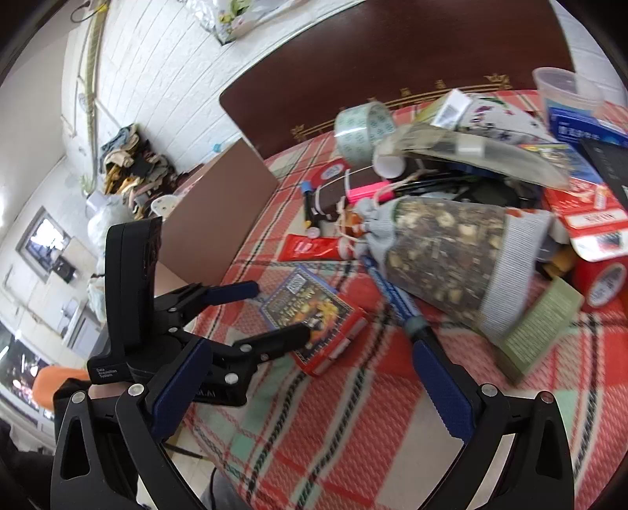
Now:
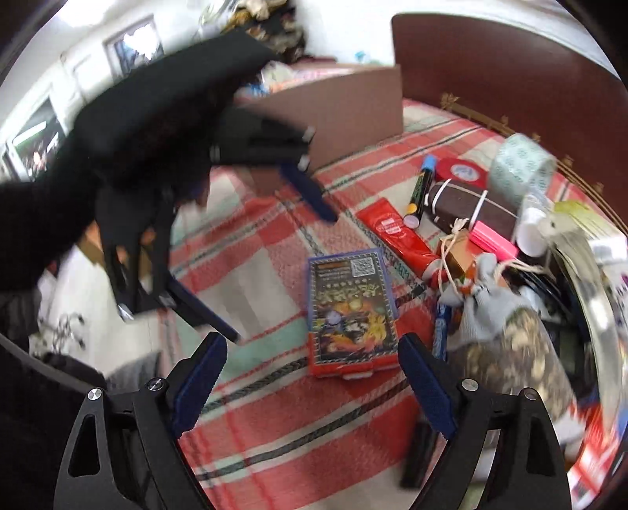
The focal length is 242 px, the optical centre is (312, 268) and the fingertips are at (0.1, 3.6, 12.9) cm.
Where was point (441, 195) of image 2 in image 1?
[319, 199]
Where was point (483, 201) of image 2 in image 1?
[349, 175]
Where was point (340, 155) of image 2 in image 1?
[246, 232]
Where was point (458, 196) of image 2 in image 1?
[330, 189]
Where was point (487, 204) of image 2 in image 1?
[354, 175]
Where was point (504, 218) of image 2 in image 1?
[371, 173]
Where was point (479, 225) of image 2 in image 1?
[353, 192]
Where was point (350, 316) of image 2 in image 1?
[306, 317]
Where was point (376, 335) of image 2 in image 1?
[331, 313]
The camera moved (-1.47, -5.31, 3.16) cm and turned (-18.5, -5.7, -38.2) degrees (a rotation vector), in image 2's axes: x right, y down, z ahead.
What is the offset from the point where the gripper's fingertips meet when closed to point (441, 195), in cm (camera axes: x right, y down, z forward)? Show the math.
In image 1: (319, 199)
Lens distortion: too large to triangulate
Estimated depth ≈ 18.8 cm
Right of the camera ≈ 11.5 cm
Down from the camera ≈ -6.6 cm
From the fingertips = (right, down, depth) − fingertips = (11.5, -6.6, 18.8) − (0.1, 3.6, 12.9) = (11.4, -10.2, 5.9) cm
Between the fingers? no
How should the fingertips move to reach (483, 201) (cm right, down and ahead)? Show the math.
In image 1: (349, 175)
Lens distortion: too large to triangulate
Estimated depth ≈ 16.8 cm
Right of the camera ≈ 15.1 cm
Down from the camera ≈ -5.9 cm
From the fingertips = (right, down, depth) − fingertips = (15.1, -5.9, 16.8) − (0.1, 3.6, 12.9) = (15.0, -9.5, 3.9) cm
Between the fingers? no
